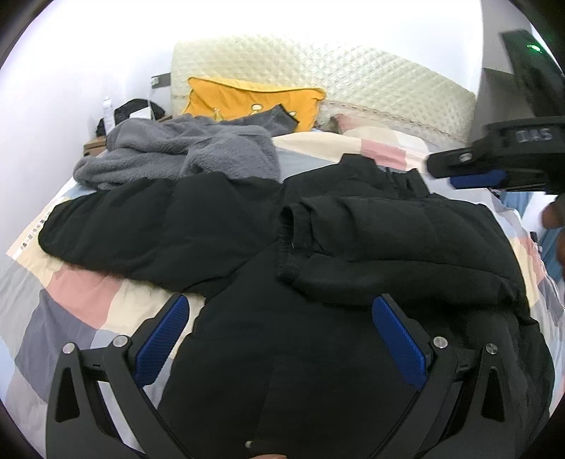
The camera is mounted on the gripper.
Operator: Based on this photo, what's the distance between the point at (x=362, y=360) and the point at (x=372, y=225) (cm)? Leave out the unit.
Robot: 13.9
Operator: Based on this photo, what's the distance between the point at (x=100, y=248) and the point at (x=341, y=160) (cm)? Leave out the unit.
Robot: 46.9
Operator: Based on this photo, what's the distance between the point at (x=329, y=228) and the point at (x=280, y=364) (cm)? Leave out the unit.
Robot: 14.0
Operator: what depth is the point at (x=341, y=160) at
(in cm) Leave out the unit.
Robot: 43.4
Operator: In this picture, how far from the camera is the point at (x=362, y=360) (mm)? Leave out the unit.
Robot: 150
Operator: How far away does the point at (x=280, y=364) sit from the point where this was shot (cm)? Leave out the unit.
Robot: 15.3
